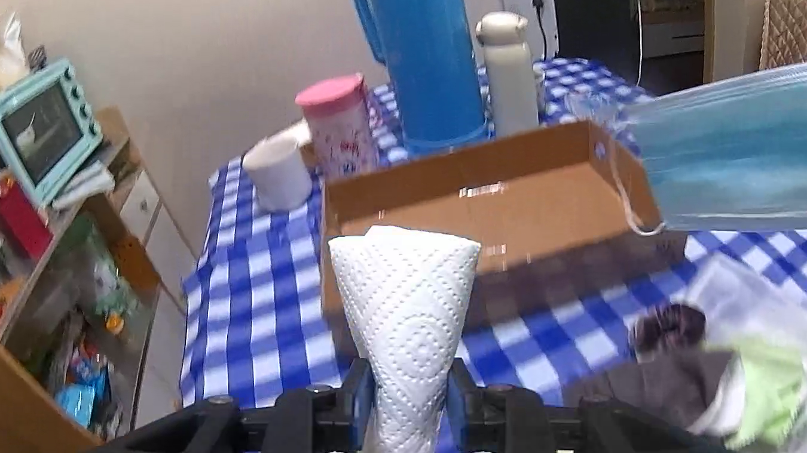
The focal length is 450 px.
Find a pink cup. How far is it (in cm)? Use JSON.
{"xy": [338, 126], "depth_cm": 57.0}
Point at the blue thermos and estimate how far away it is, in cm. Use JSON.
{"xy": [421, 36], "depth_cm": 51.9}
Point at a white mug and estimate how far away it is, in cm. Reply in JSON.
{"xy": [277, 176], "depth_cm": 57.4}
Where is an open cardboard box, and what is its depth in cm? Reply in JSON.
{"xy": [480, 207], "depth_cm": 51.5}
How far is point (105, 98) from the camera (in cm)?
104.6
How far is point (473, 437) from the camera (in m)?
0.098
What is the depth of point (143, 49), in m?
1.006
